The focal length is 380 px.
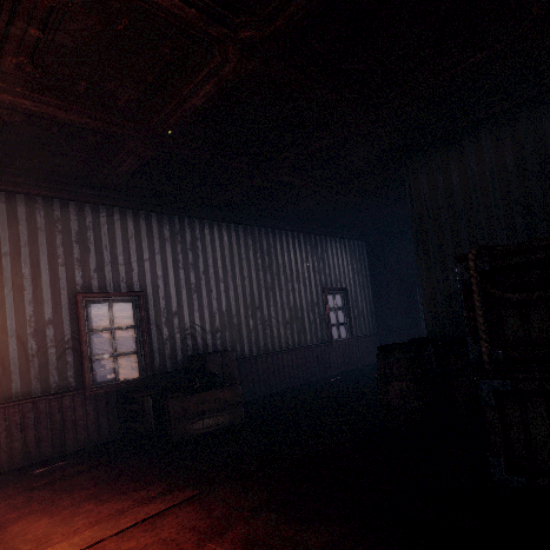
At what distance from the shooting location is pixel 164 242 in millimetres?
7114

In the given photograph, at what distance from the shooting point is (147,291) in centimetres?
670

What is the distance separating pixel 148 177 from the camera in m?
6.06

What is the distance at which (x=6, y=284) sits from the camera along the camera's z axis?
17.6 ft

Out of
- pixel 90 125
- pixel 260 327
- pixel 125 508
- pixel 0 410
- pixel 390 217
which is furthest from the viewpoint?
pixel 390 217

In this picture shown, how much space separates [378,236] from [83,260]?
8264 millimetres

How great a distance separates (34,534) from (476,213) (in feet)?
19.0

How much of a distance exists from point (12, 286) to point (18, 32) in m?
3.40

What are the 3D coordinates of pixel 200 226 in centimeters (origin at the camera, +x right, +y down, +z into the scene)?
(-146, -94, 773)

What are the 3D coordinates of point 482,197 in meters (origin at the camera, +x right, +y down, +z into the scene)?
(2.74, -1.01, 4.91)

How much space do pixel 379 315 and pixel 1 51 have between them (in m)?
10.3

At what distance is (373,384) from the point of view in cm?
751

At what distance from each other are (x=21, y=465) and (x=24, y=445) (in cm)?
25

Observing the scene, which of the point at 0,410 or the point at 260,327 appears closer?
the point at 0,410

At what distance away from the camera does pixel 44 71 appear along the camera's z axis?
3651 mm

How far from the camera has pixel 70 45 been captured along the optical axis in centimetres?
339

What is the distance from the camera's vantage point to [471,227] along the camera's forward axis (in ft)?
16.4

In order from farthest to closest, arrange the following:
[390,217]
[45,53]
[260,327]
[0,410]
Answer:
[390,217] → [260,327] → [0,410] → [45,53]

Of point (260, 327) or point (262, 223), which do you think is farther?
point (262, 223)

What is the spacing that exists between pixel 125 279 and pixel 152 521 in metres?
4.29

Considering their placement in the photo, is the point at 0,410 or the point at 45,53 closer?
the point at 45,53

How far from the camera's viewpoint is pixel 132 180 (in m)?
6.13

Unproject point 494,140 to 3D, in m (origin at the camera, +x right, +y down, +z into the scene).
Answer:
(2.82, -1.71, 4.84)
